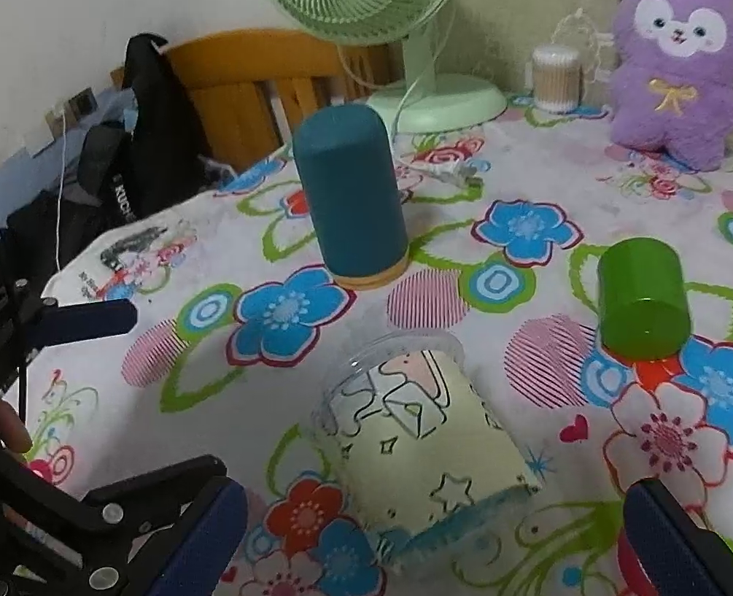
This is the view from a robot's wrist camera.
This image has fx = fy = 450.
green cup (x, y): <640, 297>
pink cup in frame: NO.
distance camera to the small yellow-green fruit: No small yellow-green fruit in this image.
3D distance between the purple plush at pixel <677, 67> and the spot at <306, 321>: 38 centimeters.
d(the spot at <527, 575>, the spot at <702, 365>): 15 centimeters.
